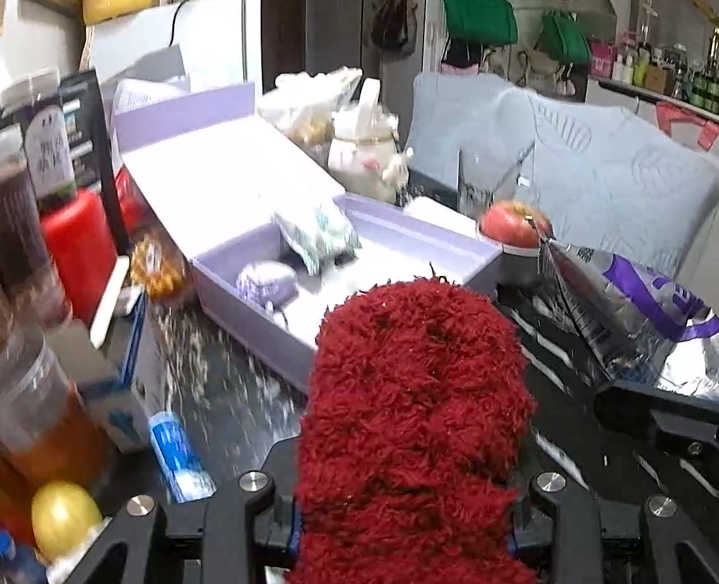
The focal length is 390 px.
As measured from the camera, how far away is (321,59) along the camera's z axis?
3263mm

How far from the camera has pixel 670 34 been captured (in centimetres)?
111.8

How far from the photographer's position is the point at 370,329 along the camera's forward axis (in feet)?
0.307

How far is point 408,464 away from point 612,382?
0.076 meters

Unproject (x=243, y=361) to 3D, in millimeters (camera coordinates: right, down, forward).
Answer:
(-102, 59, 324)

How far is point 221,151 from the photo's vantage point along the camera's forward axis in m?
0.465

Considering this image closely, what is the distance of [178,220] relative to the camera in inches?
14.85

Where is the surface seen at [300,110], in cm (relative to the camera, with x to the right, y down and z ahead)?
(-9.4, -27.3, 53.4)

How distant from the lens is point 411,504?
0.065 metres

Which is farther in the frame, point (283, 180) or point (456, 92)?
point (456, 92)

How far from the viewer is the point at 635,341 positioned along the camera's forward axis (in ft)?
0.316

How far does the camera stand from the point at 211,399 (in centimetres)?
28.7

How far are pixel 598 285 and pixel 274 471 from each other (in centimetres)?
10.3

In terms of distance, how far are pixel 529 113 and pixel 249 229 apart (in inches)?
21.18

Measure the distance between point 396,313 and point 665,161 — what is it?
1.982ft

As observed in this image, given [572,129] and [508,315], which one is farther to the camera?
[572,129]

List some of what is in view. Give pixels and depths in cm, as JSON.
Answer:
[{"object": "dark marbled worktop", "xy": [236, 386], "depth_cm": 30.0}, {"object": "open lilac box", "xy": [274, 335], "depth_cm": 28.6}]

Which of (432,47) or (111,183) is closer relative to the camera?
(111,183)
